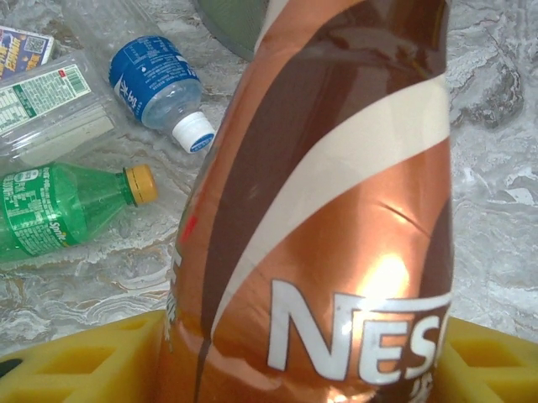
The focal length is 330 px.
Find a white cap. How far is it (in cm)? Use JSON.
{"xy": [193, 132], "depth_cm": 26.5}
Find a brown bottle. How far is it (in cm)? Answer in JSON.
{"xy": [313, 280], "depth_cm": 5.1}
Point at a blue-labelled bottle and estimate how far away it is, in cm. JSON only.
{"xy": [148, 73], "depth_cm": 24.9}
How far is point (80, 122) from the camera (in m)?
0.24
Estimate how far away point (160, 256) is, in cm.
27.7
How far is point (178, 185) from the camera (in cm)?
29.6
